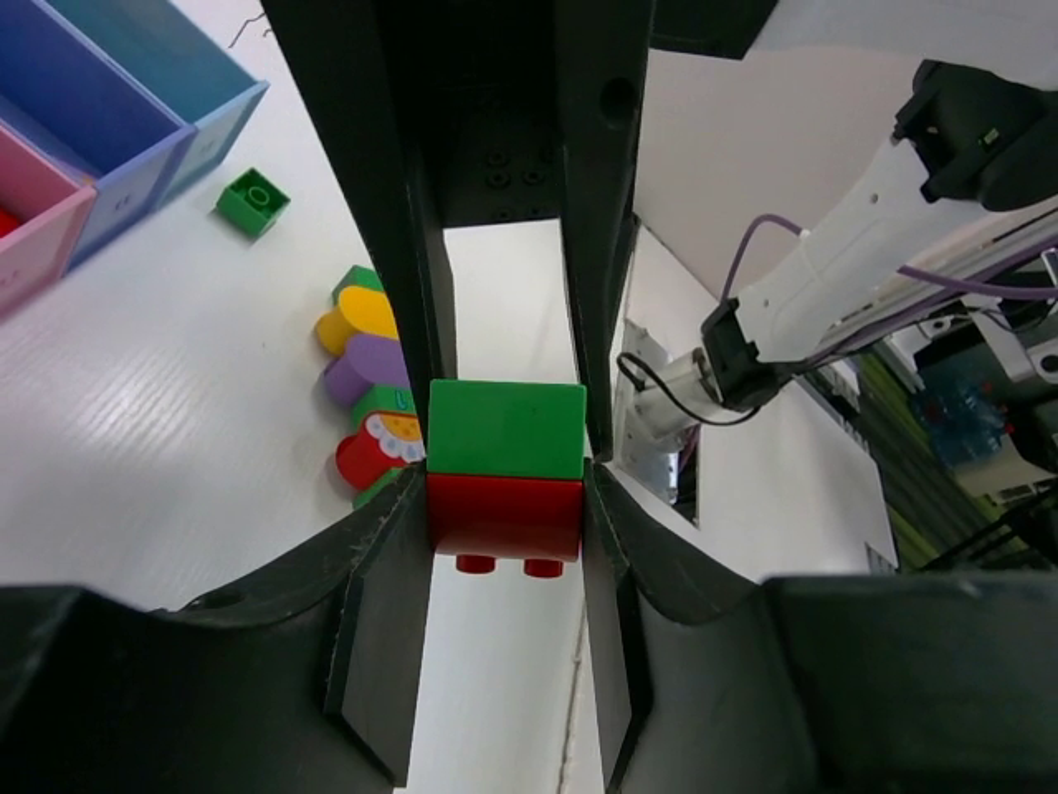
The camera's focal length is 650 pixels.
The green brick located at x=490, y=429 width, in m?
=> 0.019 m
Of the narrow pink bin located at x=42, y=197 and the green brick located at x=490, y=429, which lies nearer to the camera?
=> The green brick
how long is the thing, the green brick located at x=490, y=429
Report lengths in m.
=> 0.031 m
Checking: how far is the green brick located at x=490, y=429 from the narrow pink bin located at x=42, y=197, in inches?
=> 11.4 in
